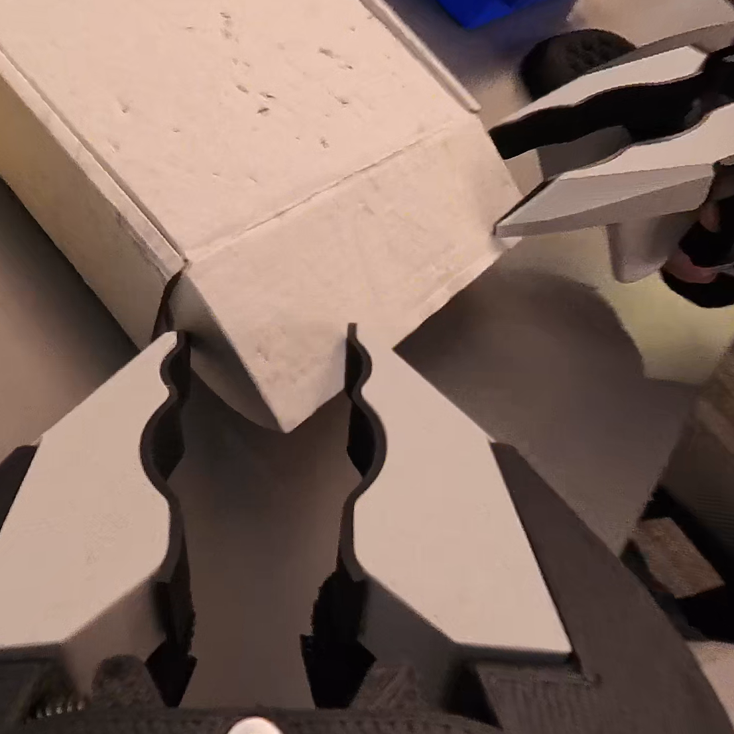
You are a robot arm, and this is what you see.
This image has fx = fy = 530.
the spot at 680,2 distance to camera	56.2 centimetres.
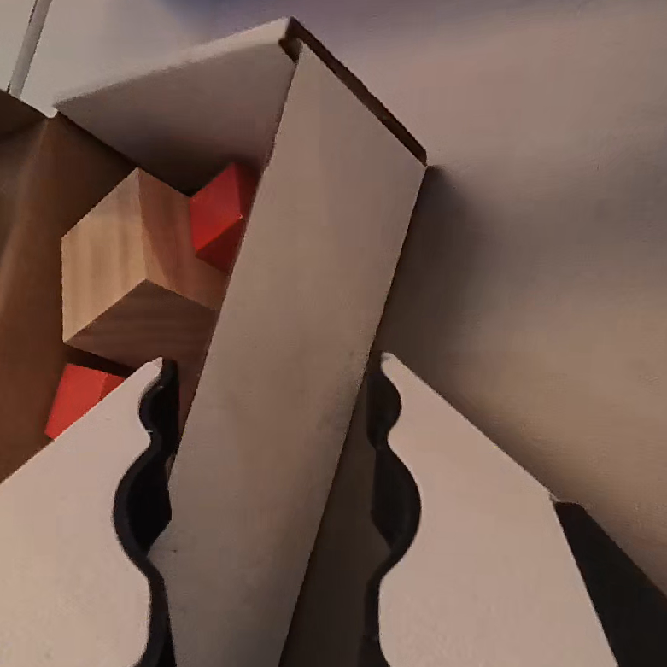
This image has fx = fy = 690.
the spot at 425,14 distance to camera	20.5 centimetres.
